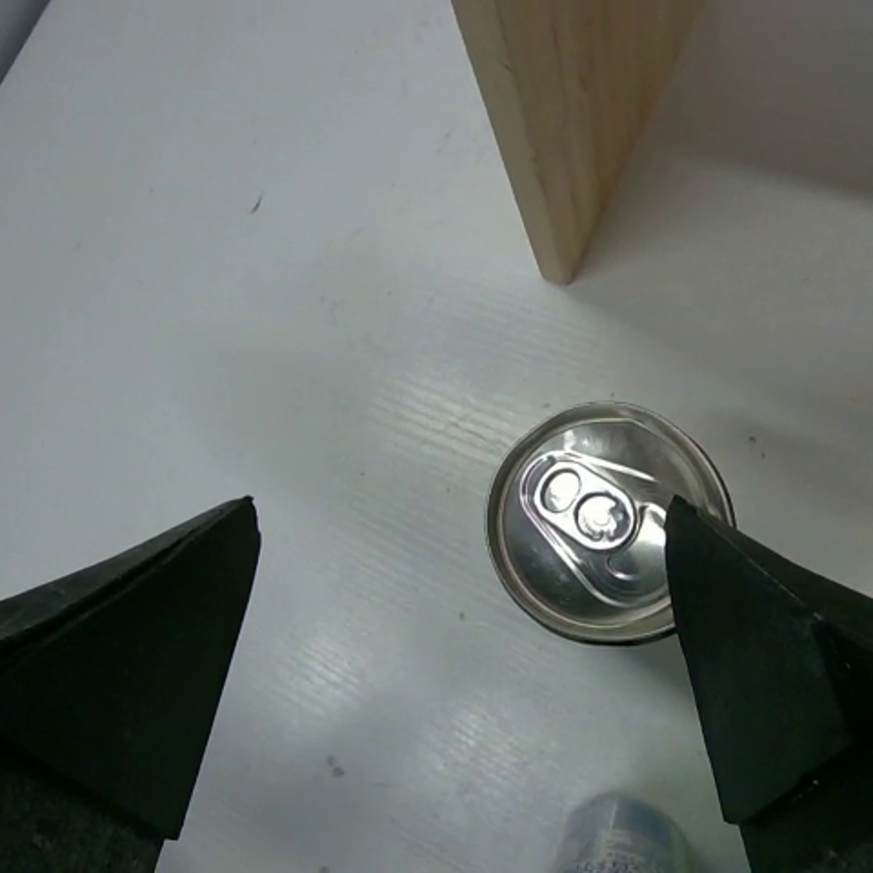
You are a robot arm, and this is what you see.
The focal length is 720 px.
does the can @ (584, 490) fall within 1 cm of gripper tips
Write 1 for yes and 0 for no. 0
